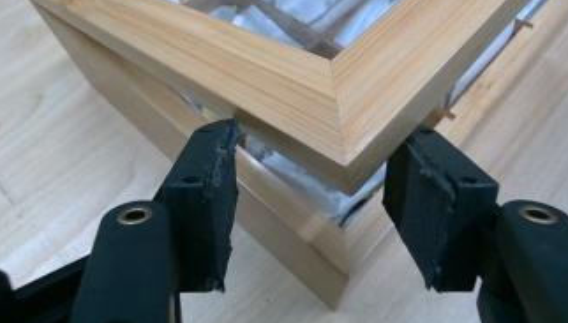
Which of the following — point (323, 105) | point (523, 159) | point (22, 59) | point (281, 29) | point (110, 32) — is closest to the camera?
point (323, 105)

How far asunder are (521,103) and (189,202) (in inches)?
9.66

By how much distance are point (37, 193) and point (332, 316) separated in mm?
188

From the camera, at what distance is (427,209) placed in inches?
3.34

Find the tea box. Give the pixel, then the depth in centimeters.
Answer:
[281, 82], 10.7 centimeters

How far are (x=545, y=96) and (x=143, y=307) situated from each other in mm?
280

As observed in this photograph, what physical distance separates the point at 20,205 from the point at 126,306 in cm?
22.1

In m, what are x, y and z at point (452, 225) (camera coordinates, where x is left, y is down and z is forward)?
(-0.034, 0.013, 0.077)

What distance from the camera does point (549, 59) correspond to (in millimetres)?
263

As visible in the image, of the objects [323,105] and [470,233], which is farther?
[323,105]

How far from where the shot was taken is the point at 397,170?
99 millimetres

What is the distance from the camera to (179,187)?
0.08 meters

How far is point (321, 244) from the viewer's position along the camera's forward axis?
0.13 metres

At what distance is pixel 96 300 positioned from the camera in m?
0.06

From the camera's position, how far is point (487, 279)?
7.5 cm

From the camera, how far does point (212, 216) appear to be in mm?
80

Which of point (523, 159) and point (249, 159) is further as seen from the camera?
point (523, 159)

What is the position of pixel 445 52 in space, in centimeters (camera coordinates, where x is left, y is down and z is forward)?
(-4.2, -2.9, 10.0)
